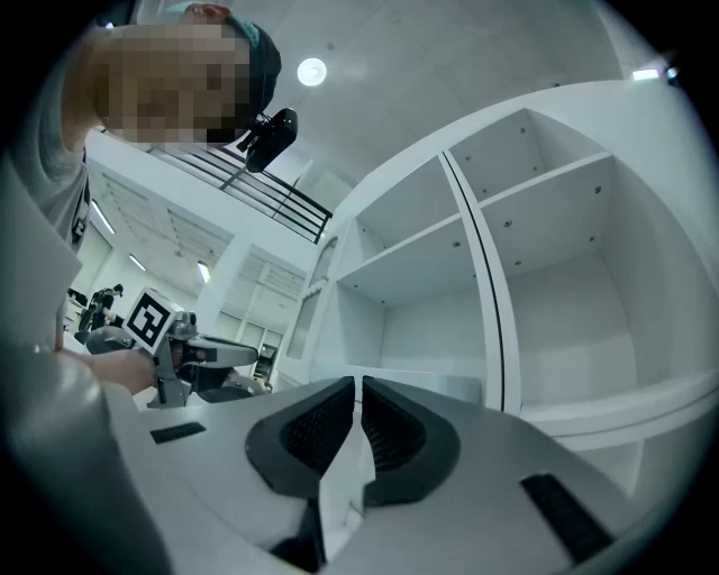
[INFO] viewer distance to the spot at pixel [460, 233]: 0.9 ft
[INFO] which farther the spot at pixel [382, 291] or the spot at pixel [238, 188]: the spot at pixel [238, 188]
[INFO] distance between the spot at pixel [460, 233] and the spot at pixel [282, 175]: 11.6 ft
